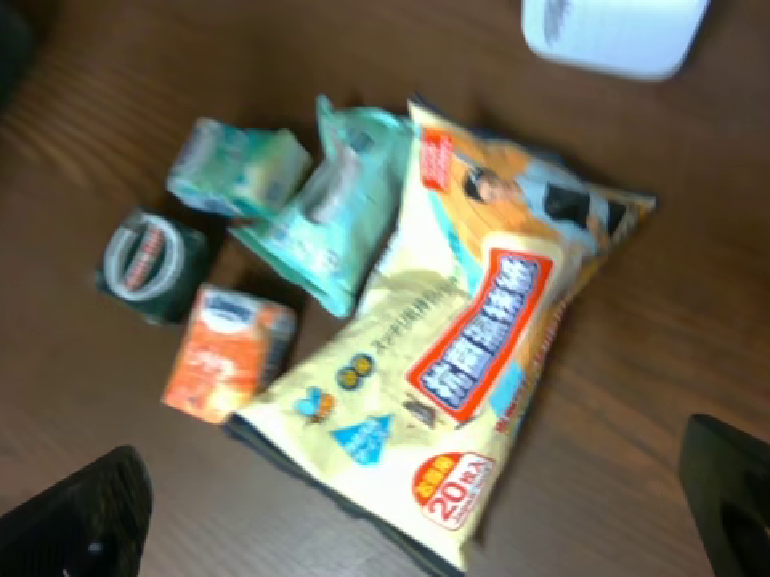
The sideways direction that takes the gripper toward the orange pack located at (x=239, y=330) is left.
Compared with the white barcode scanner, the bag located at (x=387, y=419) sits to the left in the photo.
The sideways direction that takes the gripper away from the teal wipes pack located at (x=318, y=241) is right.
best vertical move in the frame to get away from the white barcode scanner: down
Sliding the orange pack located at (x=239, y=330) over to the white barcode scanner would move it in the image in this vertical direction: up.
